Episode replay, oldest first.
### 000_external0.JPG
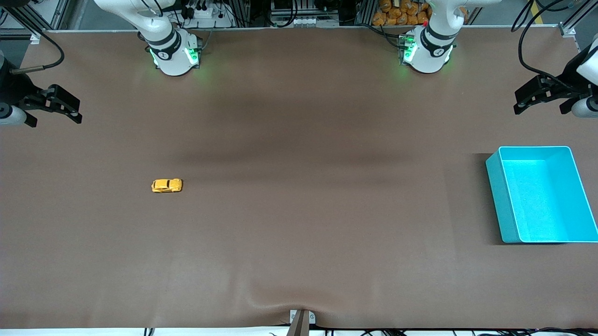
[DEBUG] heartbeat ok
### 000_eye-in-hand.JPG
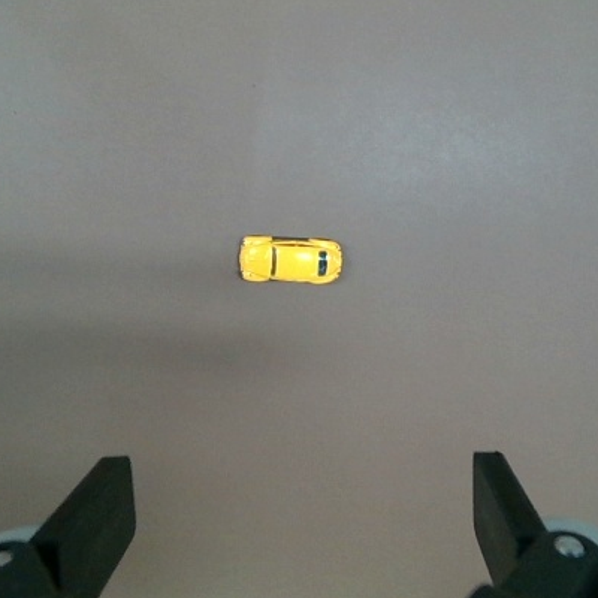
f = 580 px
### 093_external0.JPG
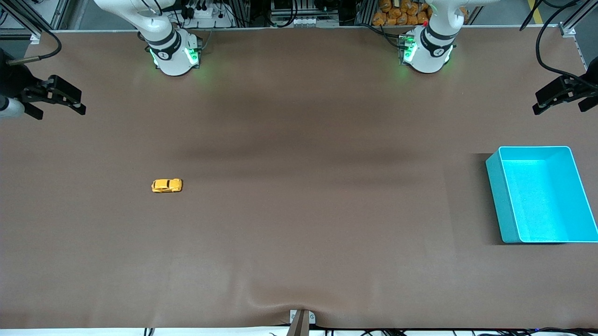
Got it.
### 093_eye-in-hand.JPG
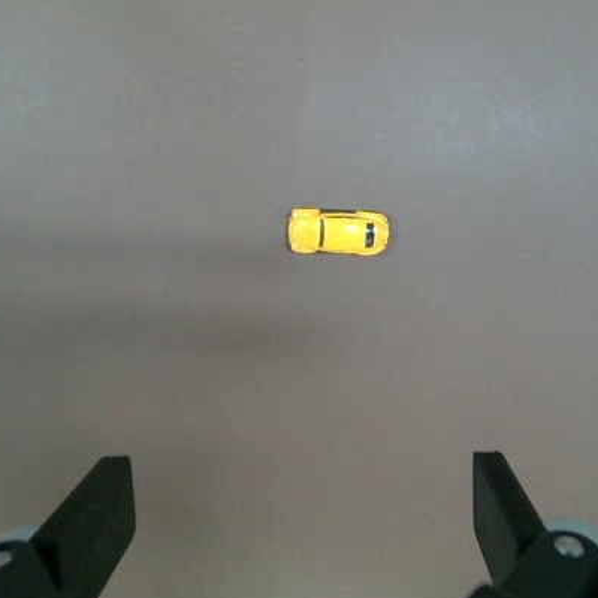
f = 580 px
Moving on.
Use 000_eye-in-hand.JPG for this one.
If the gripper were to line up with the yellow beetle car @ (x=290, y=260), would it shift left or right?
left
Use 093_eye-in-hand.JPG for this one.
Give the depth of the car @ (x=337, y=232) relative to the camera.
about 0.587 metres
